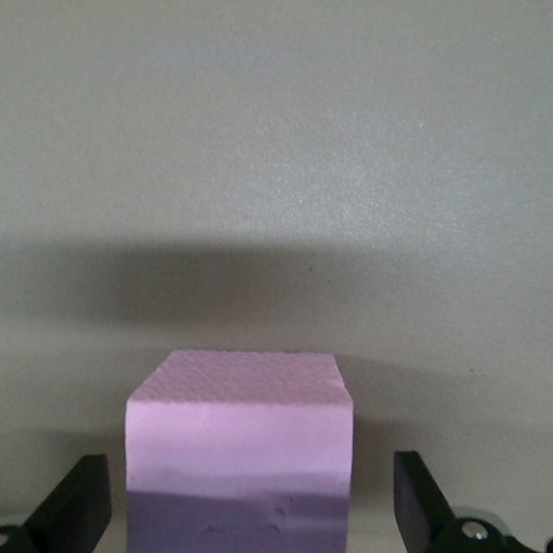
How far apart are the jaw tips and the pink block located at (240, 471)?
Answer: 0.039 meters
